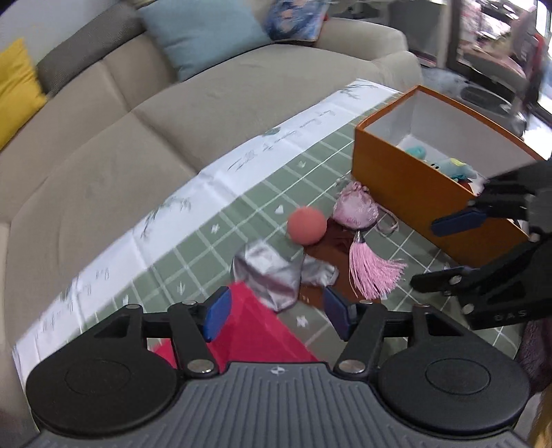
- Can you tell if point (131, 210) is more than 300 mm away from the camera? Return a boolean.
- true
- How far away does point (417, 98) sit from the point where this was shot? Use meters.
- Estimated at 0.373 m.
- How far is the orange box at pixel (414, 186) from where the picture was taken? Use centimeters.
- Somewhere near 28.4 cm.
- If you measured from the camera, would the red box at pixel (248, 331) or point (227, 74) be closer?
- Pretty sure it's the red box at pixel (248, 331).
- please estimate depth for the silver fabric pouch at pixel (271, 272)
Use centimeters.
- It's roughly 28.7 cm from the lens.
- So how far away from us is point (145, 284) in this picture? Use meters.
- Maybe 0.344 m.
